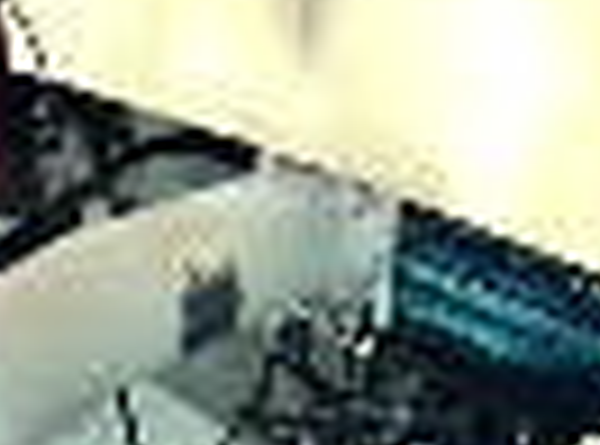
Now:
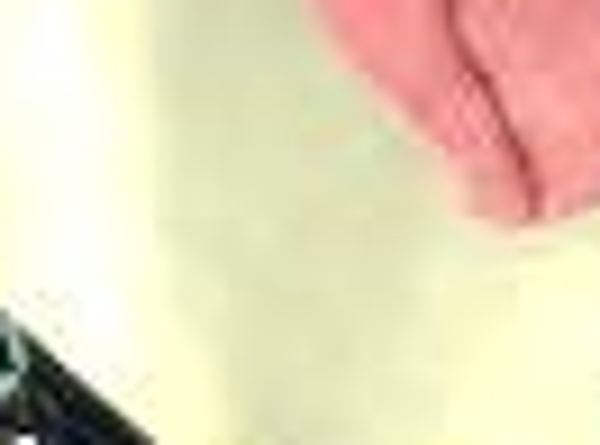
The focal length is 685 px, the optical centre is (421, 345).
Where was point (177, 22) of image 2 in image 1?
out of view
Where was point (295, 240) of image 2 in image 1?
out of view
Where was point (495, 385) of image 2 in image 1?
out of view
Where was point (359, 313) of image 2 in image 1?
out of view
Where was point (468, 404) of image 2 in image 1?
out of view
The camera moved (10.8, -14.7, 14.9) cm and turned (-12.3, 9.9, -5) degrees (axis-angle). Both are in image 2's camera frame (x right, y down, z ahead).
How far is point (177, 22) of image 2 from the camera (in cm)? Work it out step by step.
Match in image 1: out of view, so can't triangulate
Depth ≈ 10.8 cm
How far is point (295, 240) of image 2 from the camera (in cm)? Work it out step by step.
Match in image 1: out of view, so can't triangulate
Depth ≈ 12.1 cm
